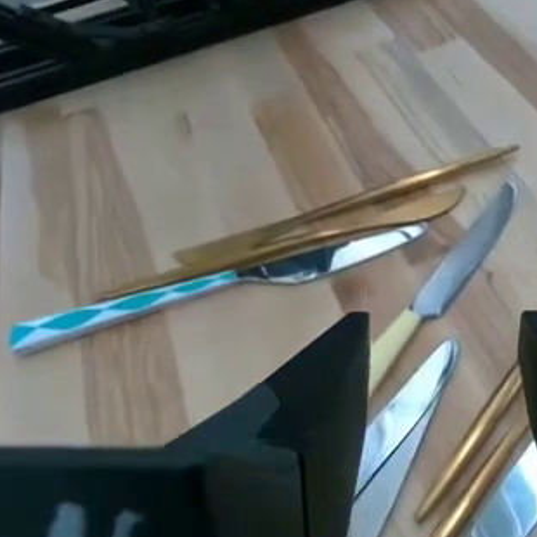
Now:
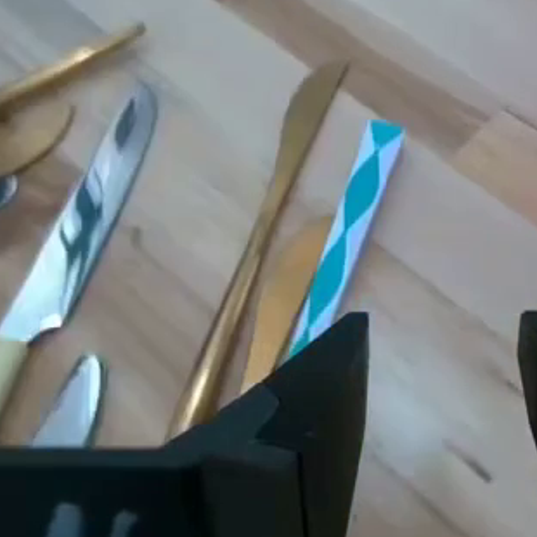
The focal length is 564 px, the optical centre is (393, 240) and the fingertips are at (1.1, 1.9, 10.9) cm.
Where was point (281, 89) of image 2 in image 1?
out of view
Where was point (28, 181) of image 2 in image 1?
[432, 227]
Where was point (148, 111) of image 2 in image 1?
[509, 202]
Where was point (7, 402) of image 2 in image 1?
[402, 352]
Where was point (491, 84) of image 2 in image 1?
out of view
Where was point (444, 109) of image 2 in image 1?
out of view
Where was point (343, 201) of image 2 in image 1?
out of view
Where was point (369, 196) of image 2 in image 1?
out of view
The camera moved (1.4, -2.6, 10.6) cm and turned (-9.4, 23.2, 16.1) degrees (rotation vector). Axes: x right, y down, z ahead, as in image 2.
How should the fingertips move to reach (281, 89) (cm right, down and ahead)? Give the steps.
In image 1: out of view, so can't triangulate
Depth ≈ 22.9 cm
Right of the camera = (x − centre x) × depth / focal length = (281 − 393) × 22.9 / 564 = -4.5 cm
Down from the camera = (y − centre y) × depth / focal length = (89 − 240) × 22.9 / 564 = -6.1 cm
Offset = (right, down, depth) − fingertips = (-4.5, -6.1, 22.9) − (1.1, 1.9, 10.9) = (-5.6, -8.0, 12.0) cm
Between the fingers? no
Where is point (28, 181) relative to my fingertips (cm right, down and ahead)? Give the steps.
In image 1: (432, 227)
Lens distortion: small
Corrected for the turn = (432, 227) rotated by (9.4, -23.2, -16.1) degrees = (178, 152)
Parallax in x = 178 − 28 = 150 px
Pixels from centre = 178 − 393 = -215 px
Depth = (focal length × move right − pixels from centre × move ahead) / parallax = (564 × 1.4 − (-215) × 10.6) / 150 = (789.6 − (-2279)) / 150 = 3068.6 / 150 = 20.5 cm
Right of the camera = (x − centre x) × depth / focal length = (28 − 393) × 20.5 / 564 = -13.3 cm
Down from the camera = (y − centre y) × depth / focal length = (181 − 240) × 20.5 / 564 = -2.1 cm
Offset = (right, down, depth) − fingertips = (-13.3, -2.1, 20.5) − (1.1, 1.9, 10.9) = (-14.4, -4.0, 9.6) cm
Between the fingers? no
